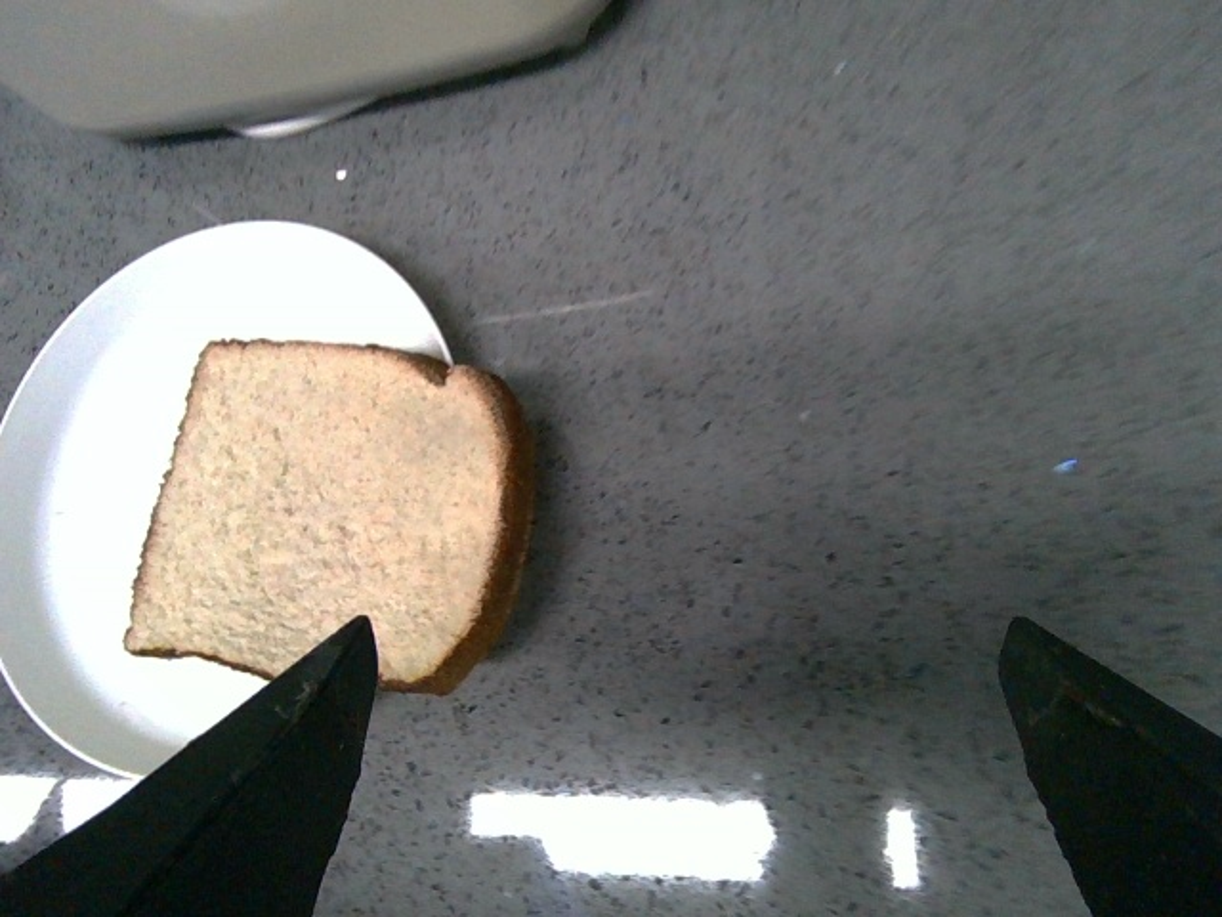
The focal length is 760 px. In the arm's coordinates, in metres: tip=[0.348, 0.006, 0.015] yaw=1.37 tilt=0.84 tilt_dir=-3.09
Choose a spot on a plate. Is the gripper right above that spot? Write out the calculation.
Plate: at (100, 402)
Spot straight below the gripper: (750, 665)
Gap right in the picture ≈ -0.234 m
Gap up in the picture ≈ 0.092 m
Picture right, in the arm's axes = (cos(yaw), sin(yaw)) = (cos(1.37), sin(1.37)) = (0.199, 0.980)
Picture up, in the arm's axes = (-sin(yaw), cos(yaw)) = (-0.980, 0.199)
Move = gap right * picture right + gap up * picture up = -0.234 * (0.199, 0.980) + 0.092 * (-0.980, 0.199) = (-0.137, -0.211) m
New position = tip + move = (0.348, 0.006) + (-0.137, -0.211) = (0.211, -0.205) m
Distance to move = sqrt((-0.137)^2 + (-0.211)^2) = 0.252 m
Lined up (within 0.02 m)? 0.252 >= 0.02, so no
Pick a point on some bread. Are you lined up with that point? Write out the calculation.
Bread: at (346, 482)
Spot straight below the gripper: (750, 665)
Gap right in the picture ≈ -0.111 m
Gap up in the picture ≈ 0.050 m
Picture right, in the arm's axes = (cos(yaw), sin(yaw)) = (cos(1.37), sin(1.37)) = (0.199, 0.980)
Picture up, in the arm's axes = (-sin(yaw), cos(yaw)) = (-0.980, 0.199)
Move = gap right * picture right + gap up * picture up = -0.111 * (0.199, 0.980) + 0.050 * (-0.980, 0.199) = (-0.071, -0.099) m
New position = tip + move = (0.348, 0.006) + (-0.071, -0.099) = (0.277, -0.093) m
Distance to move = sqrt((-0.071)^2 + (-0.099)^2) = 0.122 m
Lined up (within 0.02 m)? 0.122 >= 0.02, so no
